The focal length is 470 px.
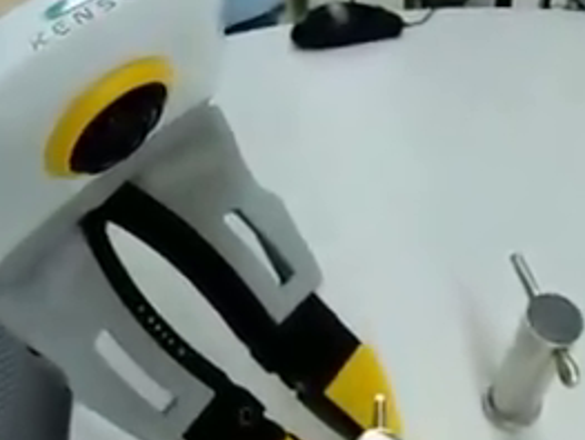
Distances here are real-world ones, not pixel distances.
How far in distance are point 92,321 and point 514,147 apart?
27.4 centimetres

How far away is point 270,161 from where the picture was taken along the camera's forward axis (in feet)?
1.013

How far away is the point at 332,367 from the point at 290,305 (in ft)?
0.078

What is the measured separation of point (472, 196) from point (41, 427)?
0.267 meters

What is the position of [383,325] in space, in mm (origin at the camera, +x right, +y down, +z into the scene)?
(41, 47, 206)

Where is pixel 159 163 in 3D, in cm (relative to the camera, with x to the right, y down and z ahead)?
(-3.5, -1.5, 11.9)

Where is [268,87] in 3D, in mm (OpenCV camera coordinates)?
(-22, -112, 387)

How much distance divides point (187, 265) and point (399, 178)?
0.588ft

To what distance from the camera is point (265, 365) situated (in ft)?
0.444

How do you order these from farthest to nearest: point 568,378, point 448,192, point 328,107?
1. point 328,107
2. point 448,192
3. point 568,378

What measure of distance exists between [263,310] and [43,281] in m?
0.062

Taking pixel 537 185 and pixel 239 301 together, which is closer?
pixel 239 301

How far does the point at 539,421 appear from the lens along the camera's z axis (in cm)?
15.8

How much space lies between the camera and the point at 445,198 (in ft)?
0.849

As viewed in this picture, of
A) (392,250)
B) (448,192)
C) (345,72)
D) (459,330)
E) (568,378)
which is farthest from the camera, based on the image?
(345,72)

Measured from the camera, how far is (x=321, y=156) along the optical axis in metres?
0.304

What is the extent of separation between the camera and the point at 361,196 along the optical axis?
0.884 feet

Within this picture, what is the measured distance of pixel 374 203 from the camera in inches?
10.40

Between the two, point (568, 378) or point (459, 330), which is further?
point (459, 330)

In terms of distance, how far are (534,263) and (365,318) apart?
93 mm

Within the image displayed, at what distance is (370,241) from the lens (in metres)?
0.244

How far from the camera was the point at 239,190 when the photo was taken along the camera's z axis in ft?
0.434

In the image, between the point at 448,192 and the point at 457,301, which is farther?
the point at 448,192
